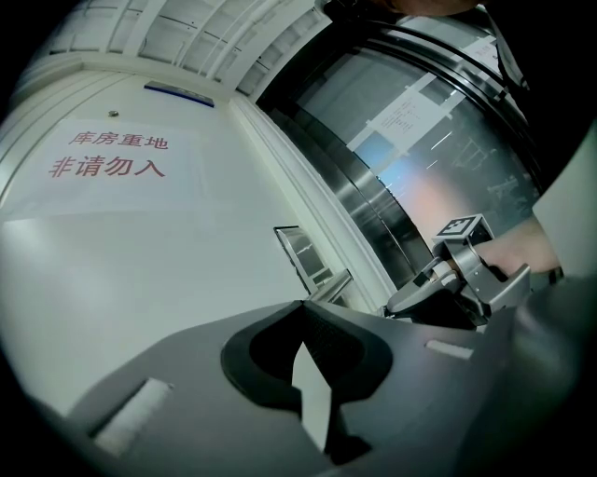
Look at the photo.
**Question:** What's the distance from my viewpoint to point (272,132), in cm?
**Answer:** about 47.3 cm

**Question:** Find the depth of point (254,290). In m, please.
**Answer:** about 0.156 m

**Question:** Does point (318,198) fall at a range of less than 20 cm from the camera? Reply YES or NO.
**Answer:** NO

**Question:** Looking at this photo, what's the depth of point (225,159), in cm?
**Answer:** about 26.2 cm

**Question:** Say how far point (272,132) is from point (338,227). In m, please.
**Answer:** about 0.459 m

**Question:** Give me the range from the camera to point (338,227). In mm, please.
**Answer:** about 327 mm

